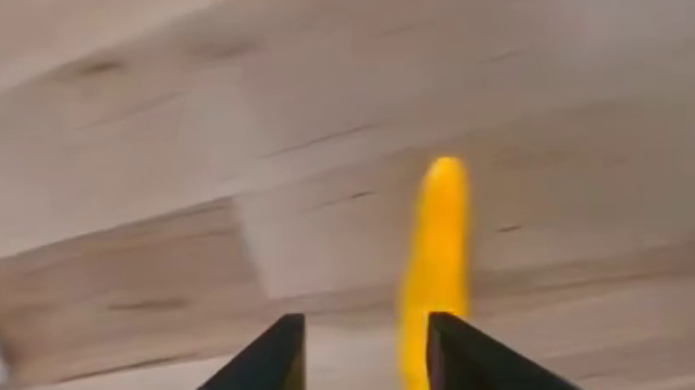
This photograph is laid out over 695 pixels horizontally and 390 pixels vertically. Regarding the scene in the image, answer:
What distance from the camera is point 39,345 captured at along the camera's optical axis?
17.3 cm

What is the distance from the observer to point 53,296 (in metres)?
0.167

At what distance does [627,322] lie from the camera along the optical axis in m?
0.134

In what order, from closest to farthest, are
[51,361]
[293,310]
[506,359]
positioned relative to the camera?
1. [506,359]
2. [293,310]
3. [51,361]

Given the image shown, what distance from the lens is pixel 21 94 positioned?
152mm

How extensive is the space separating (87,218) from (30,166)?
22 mm

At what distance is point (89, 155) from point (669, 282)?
14.8cm

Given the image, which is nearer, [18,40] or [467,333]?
[467,333]

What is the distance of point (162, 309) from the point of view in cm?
16.0

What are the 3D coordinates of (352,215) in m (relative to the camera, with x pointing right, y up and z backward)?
(0.001, -0.005, -0.142)

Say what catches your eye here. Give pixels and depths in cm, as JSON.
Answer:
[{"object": "yellow banana", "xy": [432, 281], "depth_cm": 13.2}]

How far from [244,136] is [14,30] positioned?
68mm

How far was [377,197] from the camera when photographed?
139mm

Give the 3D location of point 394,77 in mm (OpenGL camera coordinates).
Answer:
(10, 26, -132)

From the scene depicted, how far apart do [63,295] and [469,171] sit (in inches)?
4.90

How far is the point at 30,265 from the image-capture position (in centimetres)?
16.6

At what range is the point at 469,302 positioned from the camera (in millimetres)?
141
